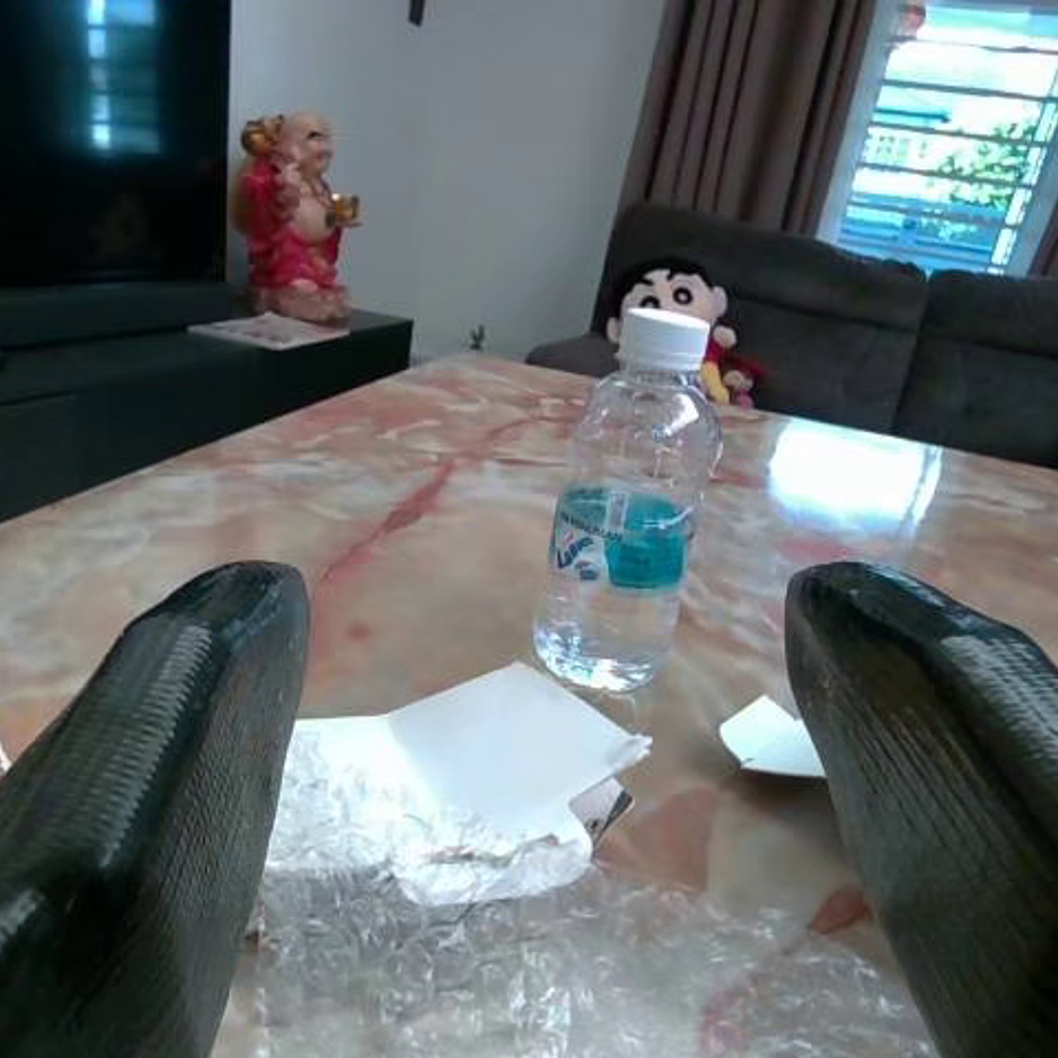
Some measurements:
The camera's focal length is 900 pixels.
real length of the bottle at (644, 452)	13.3 centimetres
